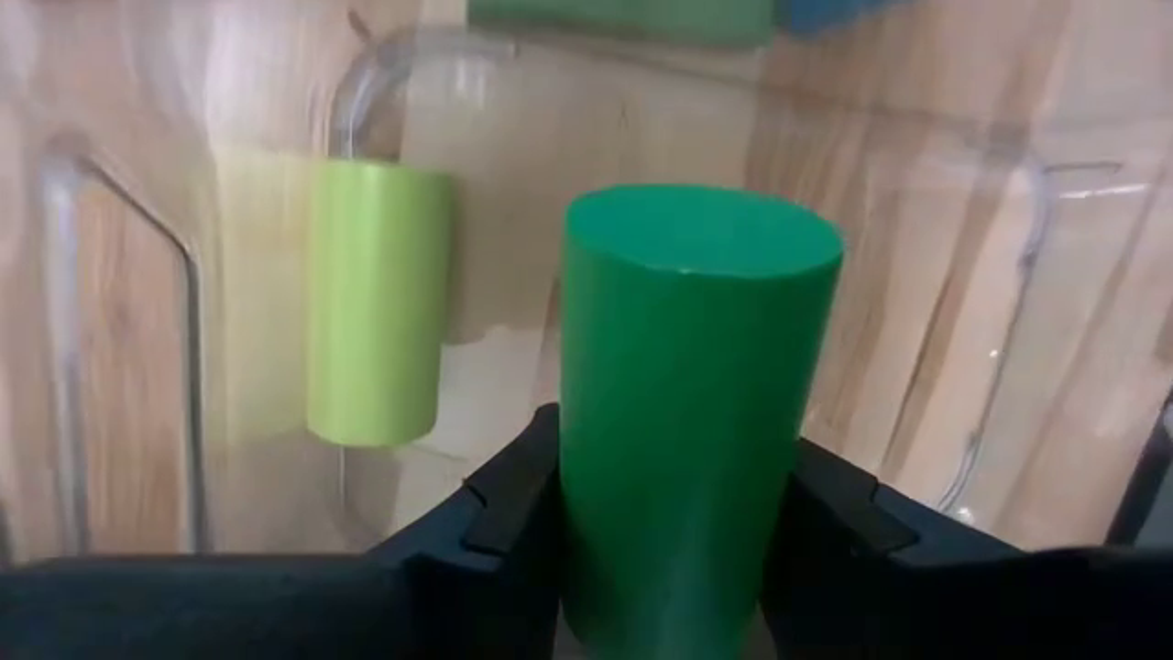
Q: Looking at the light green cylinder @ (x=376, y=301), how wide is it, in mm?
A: 29 mm.
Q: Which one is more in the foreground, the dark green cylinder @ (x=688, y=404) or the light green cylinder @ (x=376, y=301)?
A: The dark green cylinder.
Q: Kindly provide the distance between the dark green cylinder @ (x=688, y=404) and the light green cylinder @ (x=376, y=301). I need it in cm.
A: 8.4 cm.
